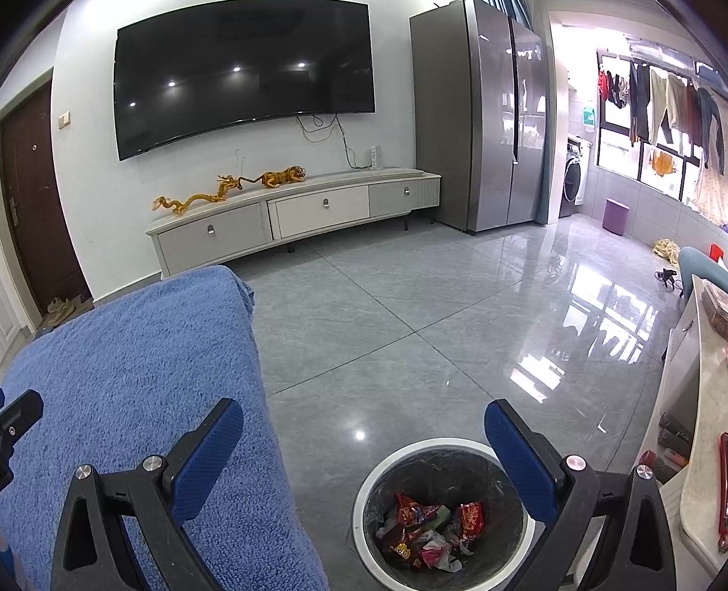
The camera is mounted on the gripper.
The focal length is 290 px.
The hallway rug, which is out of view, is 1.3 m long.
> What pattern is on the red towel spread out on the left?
The towel is blue and plain.
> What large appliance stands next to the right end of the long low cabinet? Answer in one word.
Refrigerator
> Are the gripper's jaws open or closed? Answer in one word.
Open
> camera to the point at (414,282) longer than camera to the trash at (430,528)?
yes
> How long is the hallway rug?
1.3 m
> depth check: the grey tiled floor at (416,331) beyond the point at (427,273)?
no
